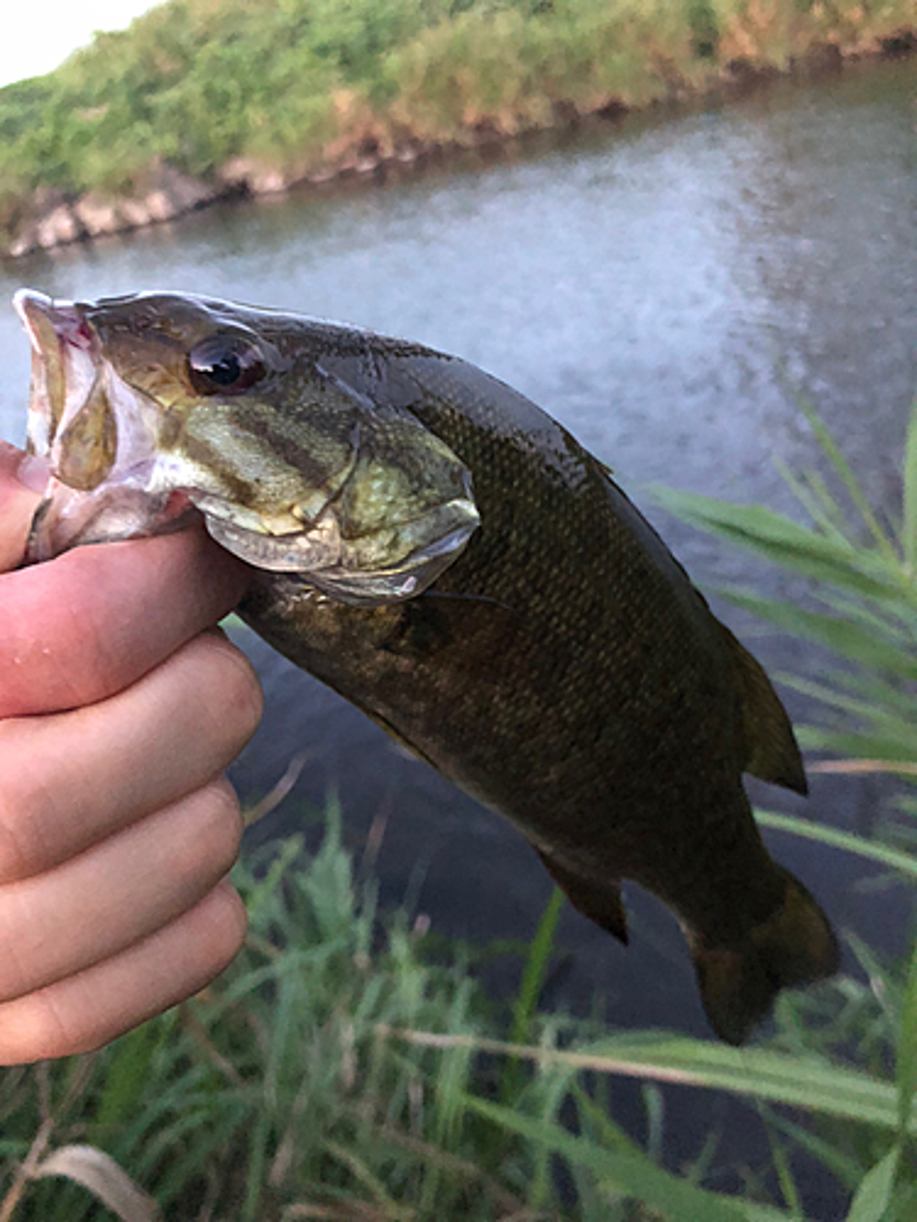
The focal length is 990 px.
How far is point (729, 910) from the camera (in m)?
0.585
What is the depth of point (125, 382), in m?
0.336
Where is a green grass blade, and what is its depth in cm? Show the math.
Pixel: (712, 1074)
Edges: (380, 1030), (913, 1118)
Size in pixels = √((913 - 380)² + (1118 - 1030)²) = 540 px
Actual size ≈ 22.0 cm
Distance from the camera = focal length · actual size / size in pixels = 990 · 22.0 / 540 = 40.3 cm
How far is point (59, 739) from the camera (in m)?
0.335
